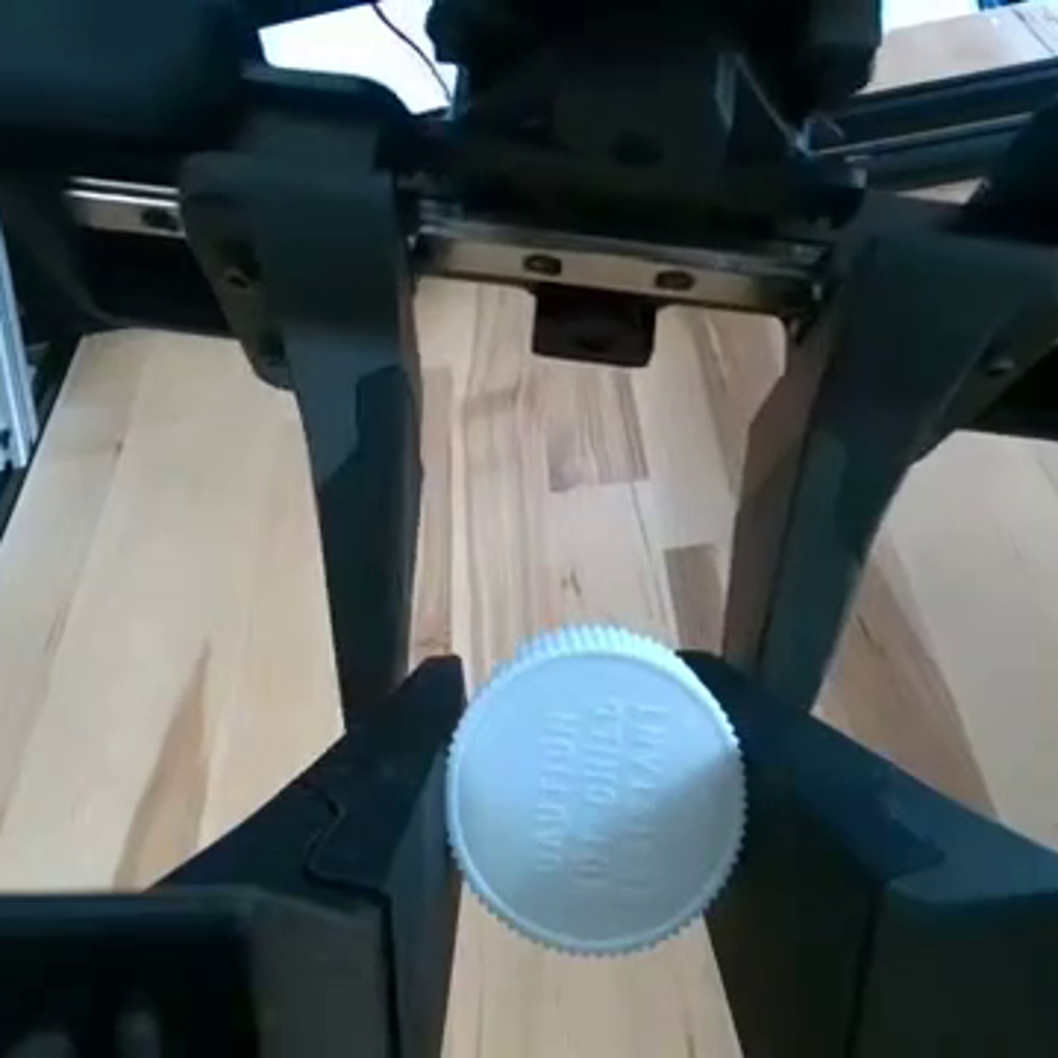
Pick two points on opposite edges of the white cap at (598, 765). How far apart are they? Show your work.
Actual size ≈ 2.8 cm
Edges: (598, 624), (598, 953)
Apparent size = 953 − 624 = 329 px
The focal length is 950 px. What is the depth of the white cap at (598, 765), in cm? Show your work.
Distance from the camera = focal length × actual size ÷ apparent size = 950 × 2.8 ÷ 329 = 8.1 cm
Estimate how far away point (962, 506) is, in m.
0.371
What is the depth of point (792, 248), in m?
0.135
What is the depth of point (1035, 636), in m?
0.332
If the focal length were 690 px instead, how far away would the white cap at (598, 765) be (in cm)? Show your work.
Distance from the camera = focal length × actual size ÷ apparent size = 690 × 2.8 ÷ 329 = 5.9 cm
